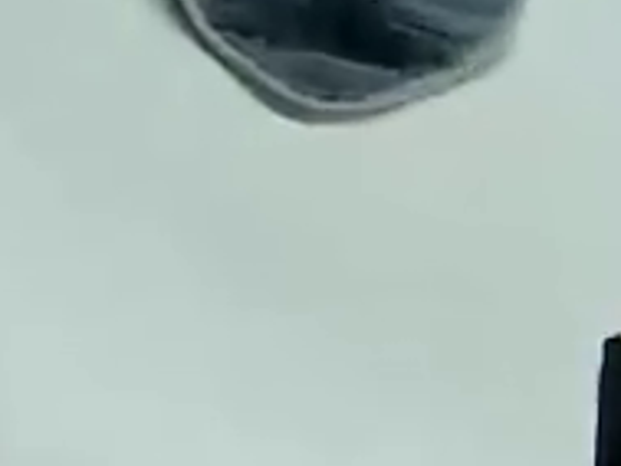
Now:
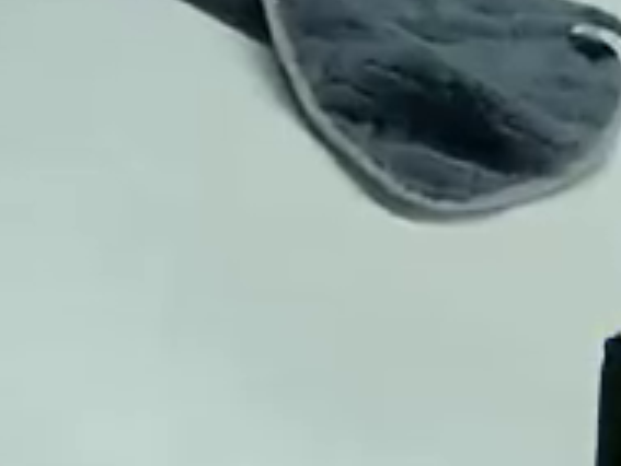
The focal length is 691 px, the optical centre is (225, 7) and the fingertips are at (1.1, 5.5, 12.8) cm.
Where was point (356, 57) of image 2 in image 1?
out of view
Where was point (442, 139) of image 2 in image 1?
[336, 44]
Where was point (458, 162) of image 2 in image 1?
[353, 64]
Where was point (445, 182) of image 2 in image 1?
[340, 84]
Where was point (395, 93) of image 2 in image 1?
[284, 4]
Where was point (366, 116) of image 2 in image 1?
[257, 30]
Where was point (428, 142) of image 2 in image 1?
[321, 48]
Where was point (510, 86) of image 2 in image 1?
out of view
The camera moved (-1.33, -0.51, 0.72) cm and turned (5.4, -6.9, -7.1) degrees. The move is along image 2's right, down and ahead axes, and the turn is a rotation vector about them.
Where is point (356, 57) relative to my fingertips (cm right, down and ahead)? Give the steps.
Match in image 1: out of view, so can't triangulate
Depth by eye ≈ 33.0 cm
Right of the camera = (x - centre x) × depth / focal length = (356 - 225) × 33.0 / 691 = 6.3 cm
Down from the camera = (y - centre y) × depth / focal length = (57 - 7) × 33.0 / 691 = 2.4 cm
From the fingertips = (right, down, depth) - fingertips = (6.3, 2.4, 33.0) - (1.1, 5.5, 12.8) = (5.2, -3.1, 20.2) cm
Is that point where the fingertips would close? no
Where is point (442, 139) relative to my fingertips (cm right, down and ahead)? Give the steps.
Match in image 1: (336, 44)
Lens distortion: too large to triangulate
Depth by eye ≈ 29.9 cm
Right of the camera ≈ 9.8 cm
Down from the camera ≈ 6.0 cm
From the fingertips = (right, down, depth) - fingertips = (9.8, 6.0, 29.9) - (1.1, 5.5, 12.8) = (8.7, 0.5, 17.1) cm
Is that point where the fingertips would close? no
